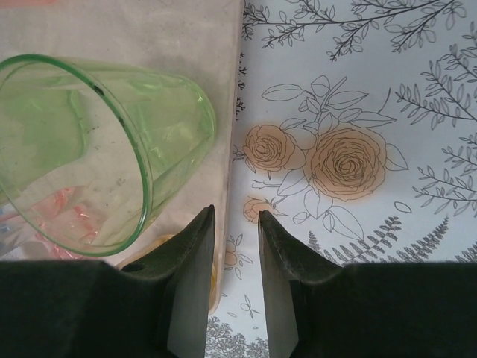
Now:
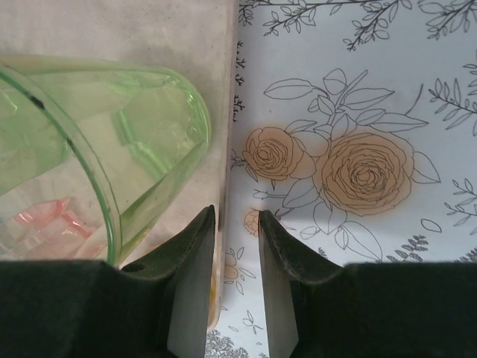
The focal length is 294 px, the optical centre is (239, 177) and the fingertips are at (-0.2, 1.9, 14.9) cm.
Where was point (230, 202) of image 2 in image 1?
[231, 192]
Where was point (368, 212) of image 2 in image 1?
[350, 197]
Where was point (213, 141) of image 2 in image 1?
[218, 137]
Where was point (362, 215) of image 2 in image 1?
[345, 200]
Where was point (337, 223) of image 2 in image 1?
[324, 208]
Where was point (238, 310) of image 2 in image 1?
[236, 295]
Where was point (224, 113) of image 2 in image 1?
[228, 112]
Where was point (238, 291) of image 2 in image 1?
[237, 277]
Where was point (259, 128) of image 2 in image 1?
[258, 126]
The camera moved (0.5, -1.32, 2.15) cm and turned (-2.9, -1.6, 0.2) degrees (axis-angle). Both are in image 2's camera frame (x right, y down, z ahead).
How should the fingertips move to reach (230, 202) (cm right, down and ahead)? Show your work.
In image 1: (231, 192)
Lens distortion: small
Corrected for the turn = (231, 192) rotated by (2.9, 1.6, -0.2) degrees = (239, 177)
Parallax in y = 177 - 202 = -25 px
Pixels from centre = 177 - 177 = 0 px
Depth = (focal length × move down - pixels from centre × move ahead) / parallax = (294 × (-1.32) - 0 × 2.15) / (-25) = (-388.08 - 0) / (-25) = -388.08 / (-25) = 15.5 cm
Right of the camera = (x - centre x) × depth / focal length = (230 - 239) × 15.5 / 294 = -0.5 cm
Down from the camera = (y - centre y) × depth / focal length = (202 - 177) × 15.5 / 294 = 1.3 cm
From the fingertips = (right, down, depth) - fingertips = (-0.5, 1.3, 15.5) - (-0.2, 1.9, 14.9) = (-0.3, -0.6, 0.6) cm
Between the fingers? maybe
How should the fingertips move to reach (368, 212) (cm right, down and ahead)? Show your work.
In image 1: (350, 197)
Lens distortion: small
Corrected for the turn = (350, 197) rotated by (2.9, 1.6, -0.2) degrees = (359, 182)
Parallax in y = 182 - 212 = -30 px
Pixels from centre = 182 - 177 = 5 px
Depth = (focal length × move down - pixels from centre × move ahead) / parallax = (294 × (-1.32) - 5 × 2.15) / (-30) = (-388.08 - 10.75) / (-30) = -398.83 / (-30) = 13.3 cm
Right of the camera = (x - centre x) × depth / focal length = (368 - 239) × 13.3 / 294 = 5.8 cm
Down from the camera = (y - centre y) × depth / focal length = (212 - 177) × 13.3 / 294 = 1.6 cm
From the fingertips = (right, down, depth) - fingertips = (5.8, 1.6, 13.3) - (-0.2, 1.9, 14.9) = (6.0, -0.3, -1.6) cm
Between the fingers? no
